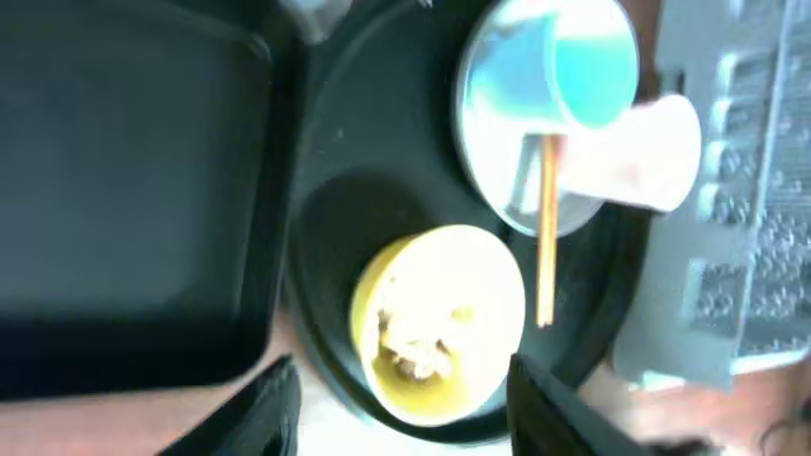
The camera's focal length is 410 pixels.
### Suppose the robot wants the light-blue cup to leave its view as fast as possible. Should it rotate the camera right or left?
Left

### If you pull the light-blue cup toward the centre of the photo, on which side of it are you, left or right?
Left

